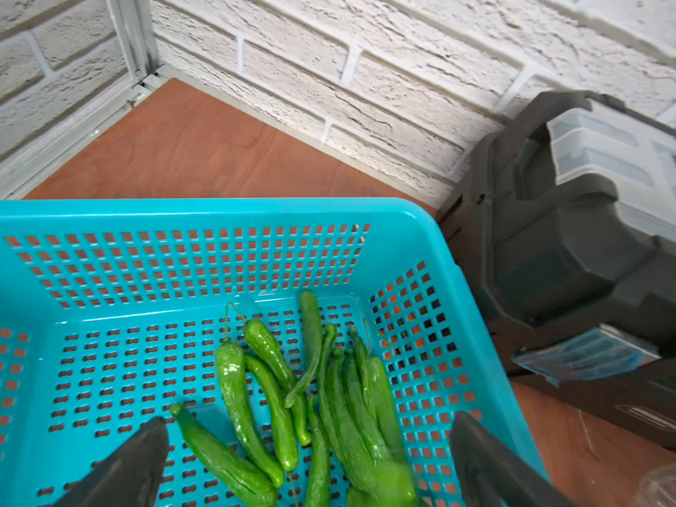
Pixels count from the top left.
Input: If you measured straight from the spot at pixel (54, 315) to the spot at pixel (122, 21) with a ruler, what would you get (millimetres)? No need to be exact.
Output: 364 mm
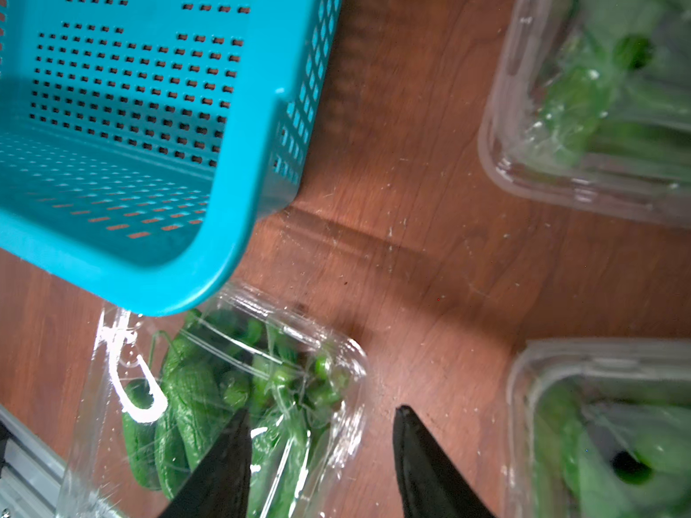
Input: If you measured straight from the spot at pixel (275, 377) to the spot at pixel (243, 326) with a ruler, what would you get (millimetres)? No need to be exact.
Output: 37 mm
